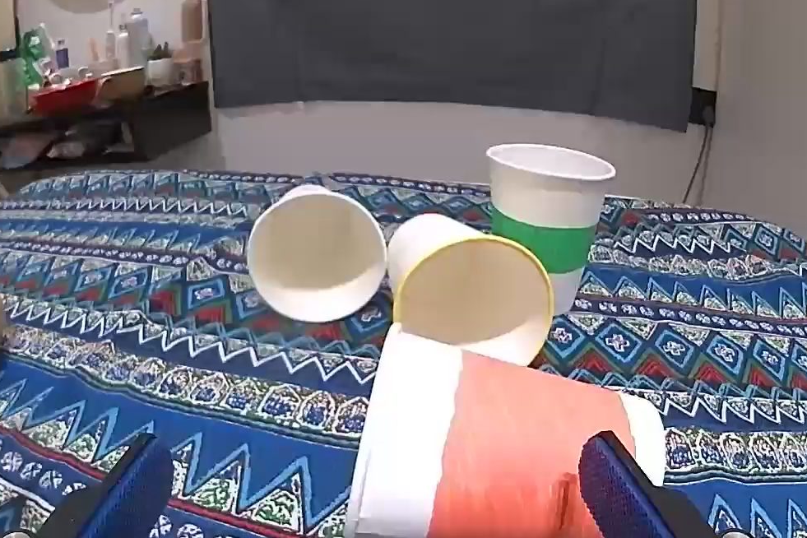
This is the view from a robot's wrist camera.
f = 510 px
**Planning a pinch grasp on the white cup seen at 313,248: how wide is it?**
roughly 3.0 inches

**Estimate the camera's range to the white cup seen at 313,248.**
roughly 11.2 inches

